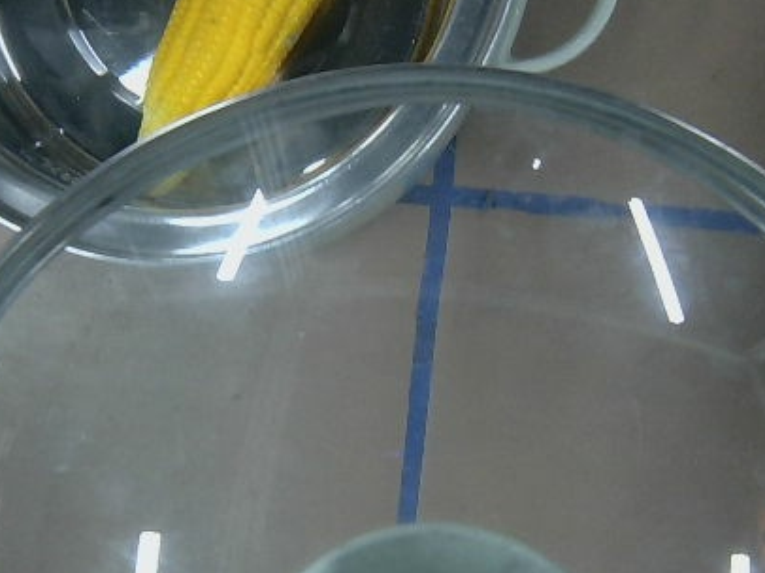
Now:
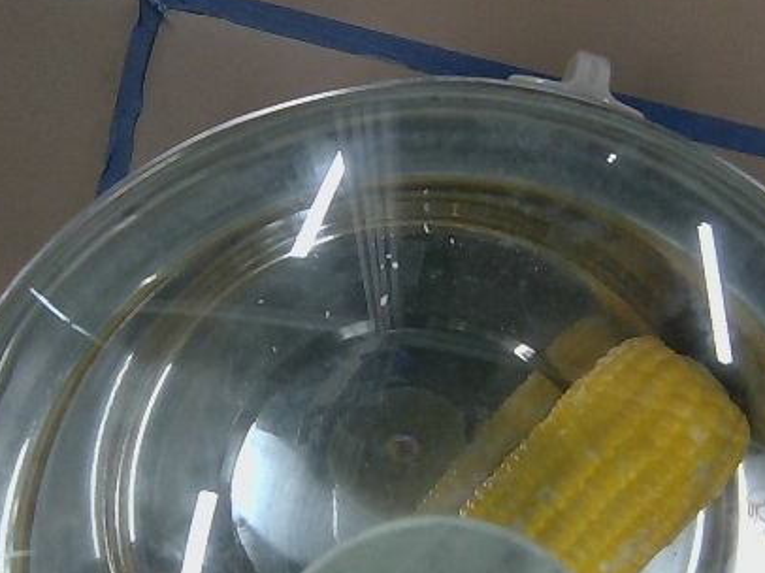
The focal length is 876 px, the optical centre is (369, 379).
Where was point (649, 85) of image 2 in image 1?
out of view
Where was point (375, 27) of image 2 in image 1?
out of view
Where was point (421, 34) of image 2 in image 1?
out of view
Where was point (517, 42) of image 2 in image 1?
out of view
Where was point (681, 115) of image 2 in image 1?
out of view
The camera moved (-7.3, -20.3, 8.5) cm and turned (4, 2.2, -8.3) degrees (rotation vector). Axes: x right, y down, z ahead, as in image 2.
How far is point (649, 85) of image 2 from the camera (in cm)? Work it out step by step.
Match in image 1: out of view, so can't triangulate
Estimated depth ≈ 31.9 cm
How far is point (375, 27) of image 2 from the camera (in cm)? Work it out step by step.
Match in image 1: out of view, so can't triangulate
Estimated depth ≈ 31.6 cm
